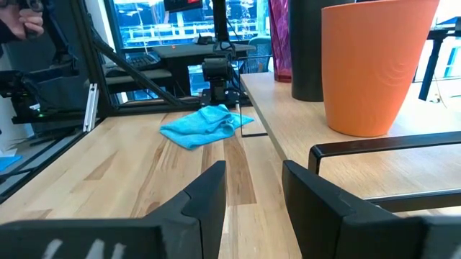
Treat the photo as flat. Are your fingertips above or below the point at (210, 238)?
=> above
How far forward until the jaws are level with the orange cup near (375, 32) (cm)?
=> 7.5
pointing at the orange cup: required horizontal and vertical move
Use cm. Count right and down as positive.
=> [+8.5, -6.3]
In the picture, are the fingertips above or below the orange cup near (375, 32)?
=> below
